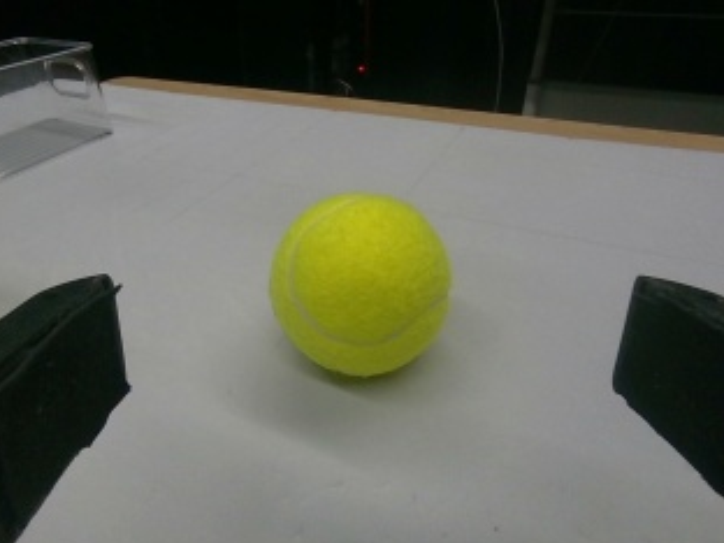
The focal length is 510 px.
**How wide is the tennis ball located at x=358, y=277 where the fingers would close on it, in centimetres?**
Roughly 6.2 cm.

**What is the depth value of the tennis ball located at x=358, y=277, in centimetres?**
The tennis ball located at x=358, y=277 sits about 15.5 cm away.

